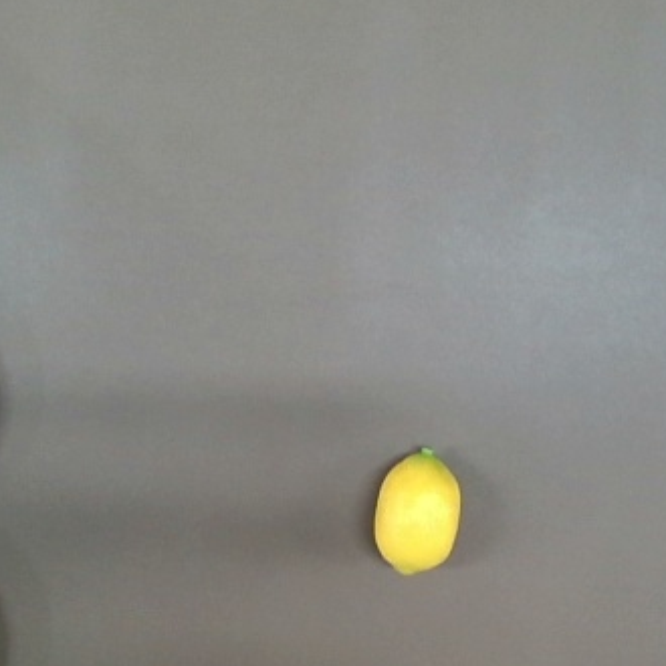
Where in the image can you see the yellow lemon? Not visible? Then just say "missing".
(418, 513)
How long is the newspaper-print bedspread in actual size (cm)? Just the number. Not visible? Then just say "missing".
missing
